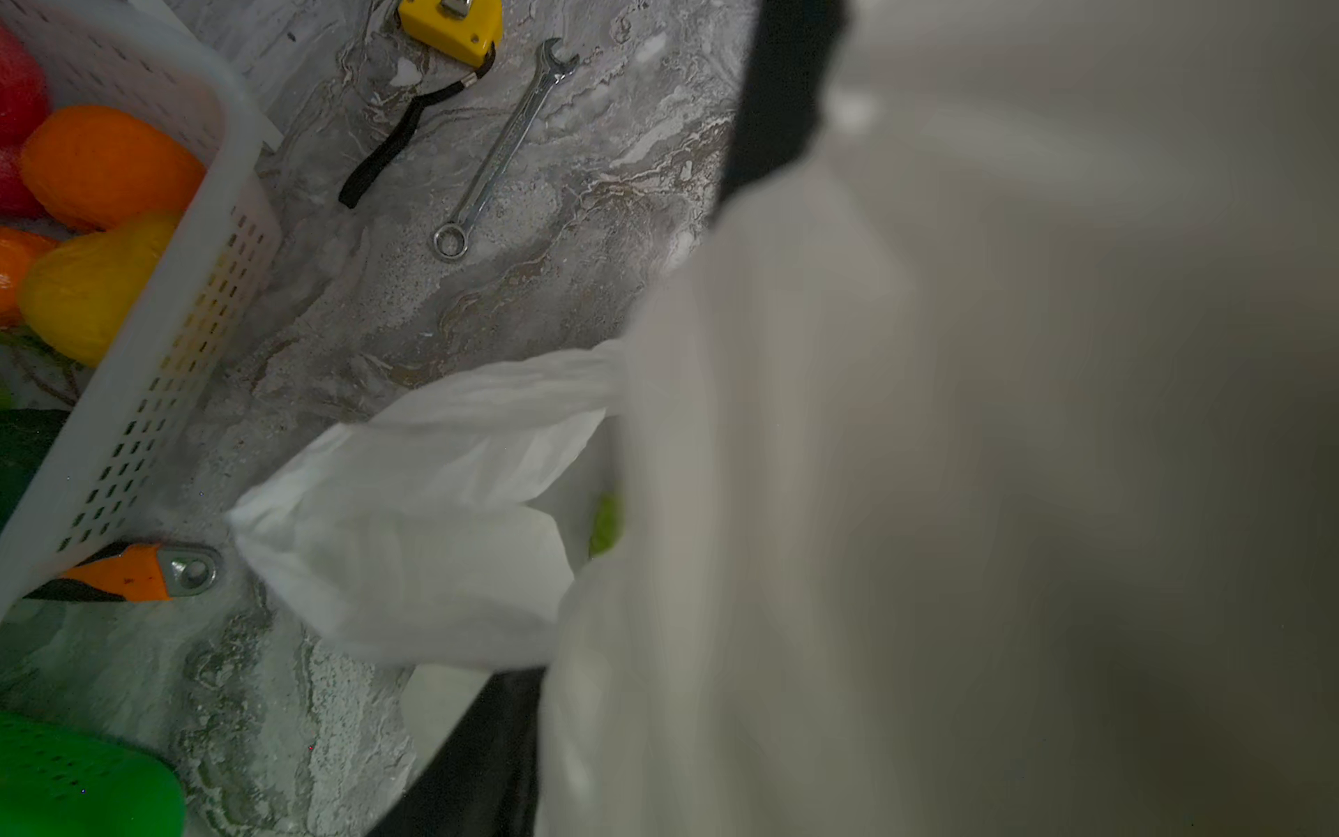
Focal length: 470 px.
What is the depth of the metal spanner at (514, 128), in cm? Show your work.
Real size ≈ 16.4 cm
Edge pixels: (439, 256), (557, 58)
Apparent size = √((557 − 439)² + (256 − 58)²) = 230 px
Distance from the camera = focal length × real size ÷ apparent size = 470 × 16.4 ÷ 230 = 33.5 cm
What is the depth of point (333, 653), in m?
0.275
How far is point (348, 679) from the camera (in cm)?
27.6
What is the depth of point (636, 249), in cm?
34.1
